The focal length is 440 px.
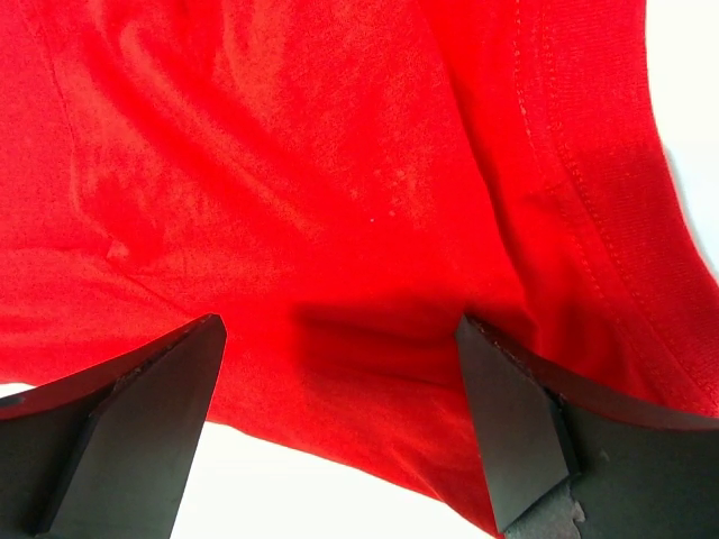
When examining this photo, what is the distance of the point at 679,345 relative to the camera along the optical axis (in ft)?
0.382

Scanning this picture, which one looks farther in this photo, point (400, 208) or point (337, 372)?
point (337, 372)

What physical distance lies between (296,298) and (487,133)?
8.0 centimetres

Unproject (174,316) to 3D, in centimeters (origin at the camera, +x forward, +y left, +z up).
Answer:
(17.2, 7.3, -1.6)

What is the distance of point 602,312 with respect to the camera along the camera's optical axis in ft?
0.399

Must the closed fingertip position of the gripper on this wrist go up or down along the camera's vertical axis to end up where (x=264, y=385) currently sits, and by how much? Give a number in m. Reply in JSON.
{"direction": "down", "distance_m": 0.025}

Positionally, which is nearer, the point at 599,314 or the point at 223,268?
the point at 599,314

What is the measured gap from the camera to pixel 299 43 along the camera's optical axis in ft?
0.417

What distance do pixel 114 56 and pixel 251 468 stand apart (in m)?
0.186

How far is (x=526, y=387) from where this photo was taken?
0.092 metres

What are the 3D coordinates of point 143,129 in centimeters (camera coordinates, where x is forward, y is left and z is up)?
(15.2, 7.5, 5.1)

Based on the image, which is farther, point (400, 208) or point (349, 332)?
point (349, 332)

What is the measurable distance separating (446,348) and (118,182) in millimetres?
131

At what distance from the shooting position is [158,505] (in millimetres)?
102

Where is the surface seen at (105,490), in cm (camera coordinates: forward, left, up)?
(8.0, 4.7, -4.0)

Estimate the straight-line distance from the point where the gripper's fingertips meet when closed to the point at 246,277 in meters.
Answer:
0.036

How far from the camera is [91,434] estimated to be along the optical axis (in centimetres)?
7.6

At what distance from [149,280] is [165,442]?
0.076 meters

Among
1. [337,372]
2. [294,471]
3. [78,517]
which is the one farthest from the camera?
[294,471]

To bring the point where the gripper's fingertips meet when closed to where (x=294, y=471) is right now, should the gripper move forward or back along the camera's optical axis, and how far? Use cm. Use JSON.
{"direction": "forward", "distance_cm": 5.5}

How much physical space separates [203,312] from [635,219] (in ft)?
0.472

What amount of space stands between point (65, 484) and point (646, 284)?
134 mm

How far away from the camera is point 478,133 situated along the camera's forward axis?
0.399 feet

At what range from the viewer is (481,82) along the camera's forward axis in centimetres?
11.7

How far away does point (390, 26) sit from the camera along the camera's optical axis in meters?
0.120

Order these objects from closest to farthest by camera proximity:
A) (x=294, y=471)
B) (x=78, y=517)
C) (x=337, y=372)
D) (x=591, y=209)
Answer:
(x=78, y=517)
(x=591, y=209)
(x=337, y=372)
(x=294, y=471)

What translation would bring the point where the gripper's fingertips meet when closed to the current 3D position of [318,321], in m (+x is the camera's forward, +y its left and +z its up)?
(0.007, 0.008, 0.000)
